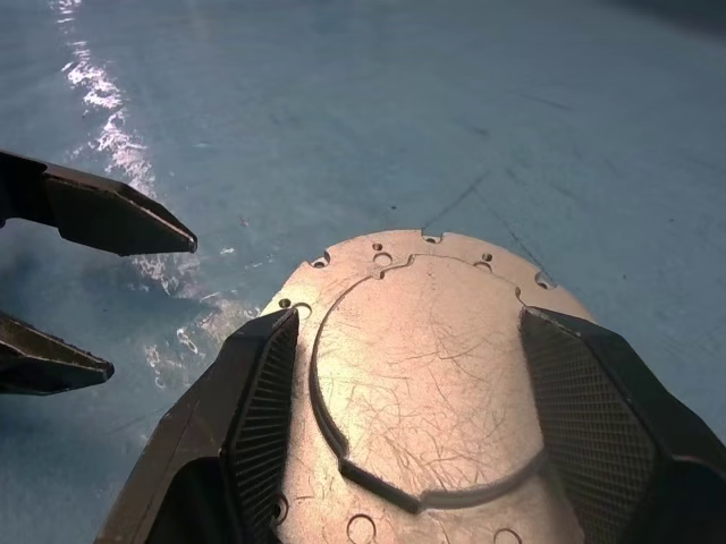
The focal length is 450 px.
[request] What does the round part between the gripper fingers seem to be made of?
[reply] Scratched metal, by the look of it
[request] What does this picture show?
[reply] A round, scratched, pale disc-like part with small holes and notches around its rim sits between dark gripper fingers above a worn blue surface.
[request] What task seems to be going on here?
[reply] A gripper seems to be grasping or handling a round part.
[request] Do you think the surface at x=430, y=377 or the surface at x=601, y=438 is closer to the camera? Tell me briefly.
[reply] The surface at x=601, y=438 is nearer.
